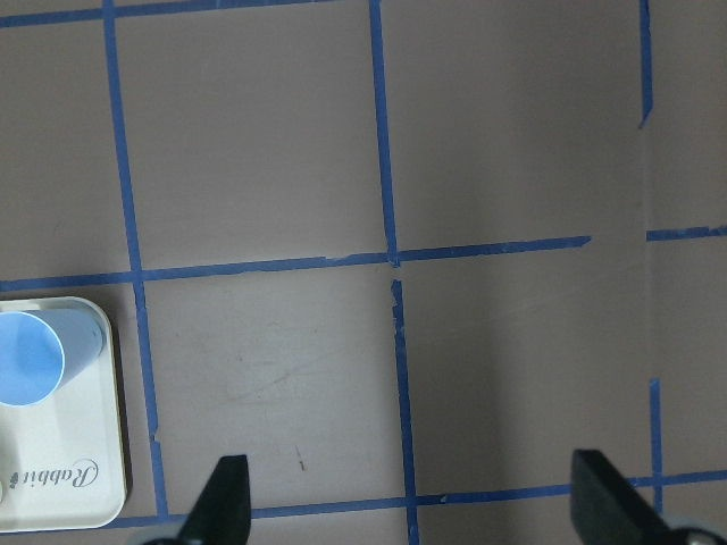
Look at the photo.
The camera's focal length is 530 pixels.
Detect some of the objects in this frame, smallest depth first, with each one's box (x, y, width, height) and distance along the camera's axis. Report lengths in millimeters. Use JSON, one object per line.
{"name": "blue plastic cup", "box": [0, 309, 103, 99], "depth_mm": 485}
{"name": "white tray", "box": [0, 297, 126, 236], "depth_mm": 505}

